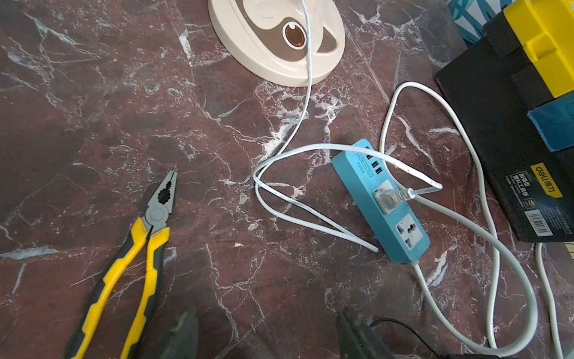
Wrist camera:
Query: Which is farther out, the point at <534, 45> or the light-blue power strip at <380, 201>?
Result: The point at <534, 45>.
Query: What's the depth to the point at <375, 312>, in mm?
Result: 325 mm.
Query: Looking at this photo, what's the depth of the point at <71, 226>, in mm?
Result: 215 mm.
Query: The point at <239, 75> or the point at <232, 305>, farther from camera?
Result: The point at <239, 75>.
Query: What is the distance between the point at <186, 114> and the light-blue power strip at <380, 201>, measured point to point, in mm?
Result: 260 mm.
